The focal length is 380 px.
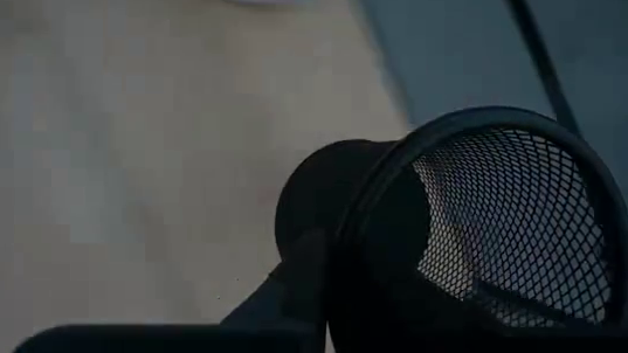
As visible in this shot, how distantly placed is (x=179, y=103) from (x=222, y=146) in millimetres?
42

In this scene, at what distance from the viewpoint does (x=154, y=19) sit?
0.256 meters

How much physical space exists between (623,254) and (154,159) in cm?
25.9

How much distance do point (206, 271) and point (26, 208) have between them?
134 mm

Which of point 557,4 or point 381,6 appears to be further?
point 557,4

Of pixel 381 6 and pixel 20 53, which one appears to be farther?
pixel 381 6

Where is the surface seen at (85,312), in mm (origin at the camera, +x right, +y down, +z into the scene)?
(-167, 99, 269)

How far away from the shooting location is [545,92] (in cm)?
143.0

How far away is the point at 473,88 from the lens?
1329mm

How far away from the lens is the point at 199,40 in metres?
0.261

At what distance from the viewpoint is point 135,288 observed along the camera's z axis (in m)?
0.278

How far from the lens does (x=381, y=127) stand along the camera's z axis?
11.66 inches

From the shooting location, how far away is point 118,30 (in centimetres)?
25.3

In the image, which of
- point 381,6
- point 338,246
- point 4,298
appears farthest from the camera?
point 381,6

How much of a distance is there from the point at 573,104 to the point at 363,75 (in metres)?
1.526

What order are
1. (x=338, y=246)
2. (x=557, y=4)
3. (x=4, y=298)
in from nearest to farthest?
(x=338, y=246), (x=4, y=298), (x=557, y=4)

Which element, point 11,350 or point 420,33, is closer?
point 11,350

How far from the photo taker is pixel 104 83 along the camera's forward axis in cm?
25.6

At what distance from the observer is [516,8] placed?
1.394 meters

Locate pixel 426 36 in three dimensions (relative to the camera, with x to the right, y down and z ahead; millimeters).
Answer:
(373, -467, 1275)

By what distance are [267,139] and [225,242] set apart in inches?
3.16

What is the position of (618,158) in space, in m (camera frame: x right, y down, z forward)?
(1.203, -0.072, 1.541)

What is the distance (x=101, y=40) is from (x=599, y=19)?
1.866 meters
